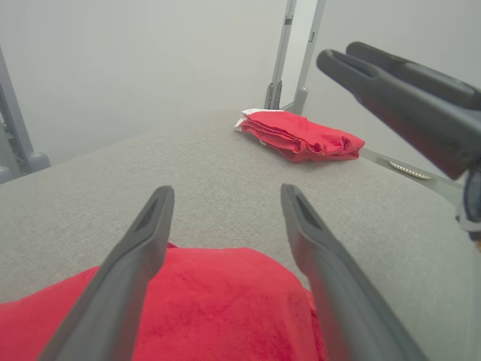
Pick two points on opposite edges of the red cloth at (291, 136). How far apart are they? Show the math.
Actual size ≈ 17.8 cm
Edge pixels: (246, 120), (352, 159)
Size in pixels = √((352 - 246)² + (159 - 120)²) = 113 px
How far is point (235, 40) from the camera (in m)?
0.912
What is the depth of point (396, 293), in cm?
24.4
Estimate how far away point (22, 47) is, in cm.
48.7
